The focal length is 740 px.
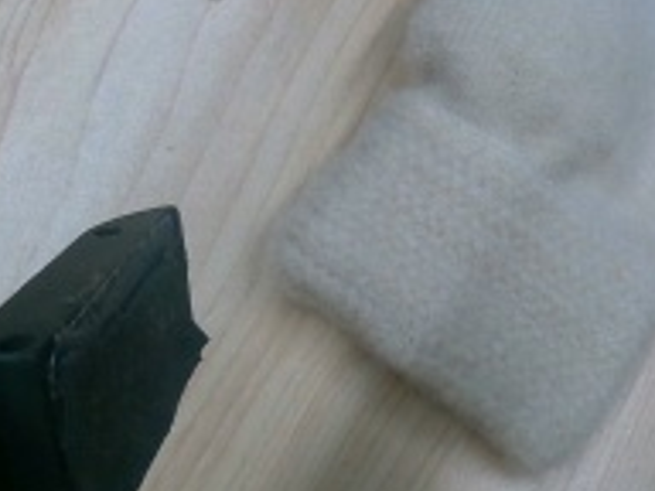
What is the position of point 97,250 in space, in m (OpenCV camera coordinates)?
(-0.028, 0.001, 0.095)

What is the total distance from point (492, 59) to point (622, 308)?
2.36 inches

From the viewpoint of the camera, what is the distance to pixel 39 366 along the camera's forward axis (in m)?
0.07

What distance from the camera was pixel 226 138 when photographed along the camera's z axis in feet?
0.56

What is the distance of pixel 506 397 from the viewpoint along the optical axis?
143 millimetres

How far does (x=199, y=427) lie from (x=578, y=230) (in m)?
0.09

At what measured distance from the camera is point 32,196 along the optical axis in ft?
0.53

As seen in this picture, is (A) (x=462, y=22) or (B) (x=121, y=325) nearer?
(B) (x=121, y=325)

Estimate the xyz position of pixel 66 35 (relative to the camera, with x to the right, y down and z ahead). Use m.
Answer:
(-0.058, -0.047, 0.175)

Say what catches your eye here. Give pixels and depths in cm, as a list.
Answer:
- glove [574,165]: 16.1 cm

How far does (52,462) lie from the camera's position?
74mm

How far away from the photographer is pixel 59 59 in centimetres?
17.3

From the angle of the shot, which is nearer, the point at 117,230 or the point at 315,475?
the point at 117,230

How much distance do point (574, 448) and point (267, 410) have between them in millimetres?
65

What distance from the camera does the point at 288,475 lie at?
0.487 feet

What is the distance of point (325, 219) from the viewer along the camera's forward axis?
0.497 feet

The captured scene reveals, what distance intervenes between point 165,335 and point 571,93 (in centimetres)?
10.6
